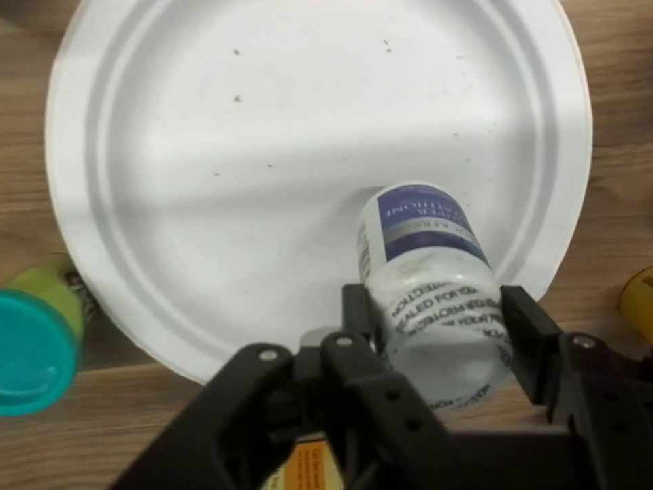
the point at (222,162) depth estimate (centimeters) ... 21.6
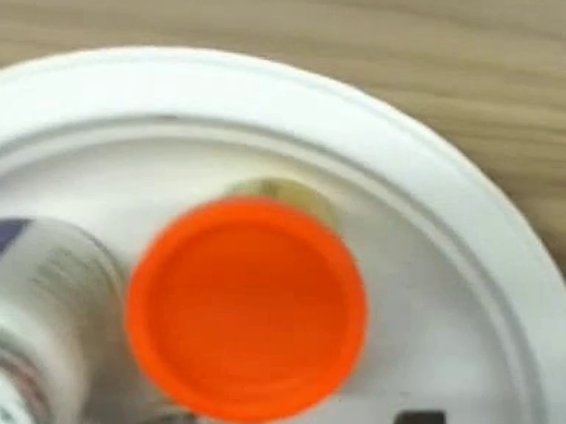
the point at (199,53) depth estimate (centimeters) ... 26.1
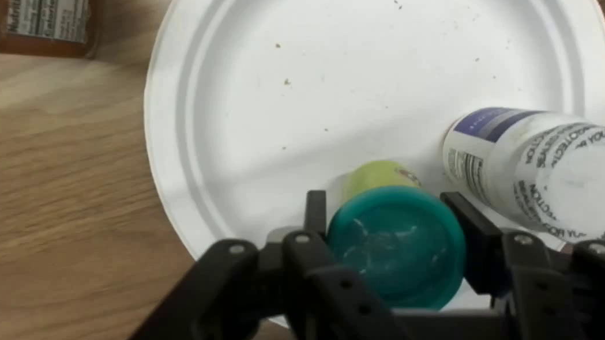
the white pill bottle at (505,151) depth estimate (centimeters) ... 15.3
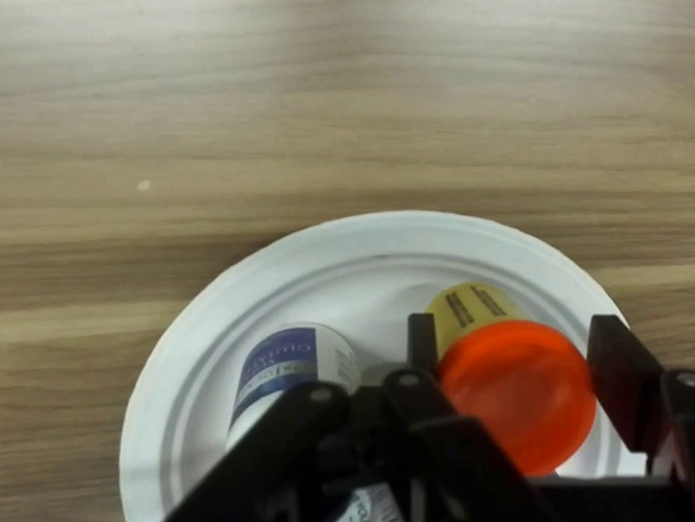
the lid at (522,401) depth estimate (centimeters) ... 15.8
